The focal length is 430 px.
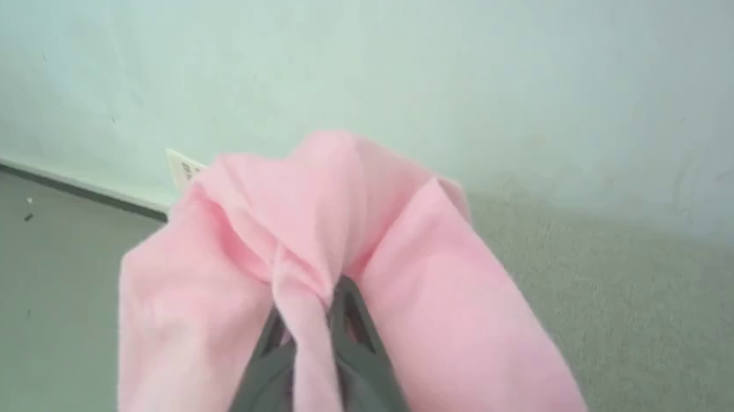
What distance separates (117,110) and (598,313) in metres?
0.896

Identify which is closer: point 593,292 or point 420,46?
point 593,292

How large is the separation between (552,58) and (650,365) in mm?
285

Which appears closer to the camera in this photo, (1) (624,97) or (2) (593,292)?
(2) (593,292)

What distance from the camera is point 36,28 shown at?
2.503ft

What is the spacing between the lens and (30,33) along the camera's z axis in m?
0.782

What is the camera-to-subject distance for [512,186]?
54.7cm

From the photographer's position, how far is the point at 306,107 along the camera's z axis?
2.010ft

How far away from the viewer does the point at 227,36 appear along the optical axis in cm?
57.9

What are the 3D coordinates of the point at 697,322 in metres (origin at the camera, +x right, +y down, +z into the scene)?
(0.219, 0.077, 0.290)

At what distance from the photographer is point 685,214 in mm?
472

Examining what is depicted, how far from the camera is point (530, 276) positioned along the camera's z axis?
1.060ft

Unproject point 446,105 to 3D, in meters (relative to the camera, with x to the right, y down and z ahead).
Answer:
(0.090, -0.116, 0.510)

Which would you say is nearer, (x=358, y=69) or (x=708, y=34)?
(x=708, y=34)

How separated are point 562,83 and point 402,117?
185mm

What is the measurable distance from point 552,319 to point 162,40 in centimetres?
64.6

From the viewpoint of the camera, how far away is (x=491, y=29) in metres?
0.430
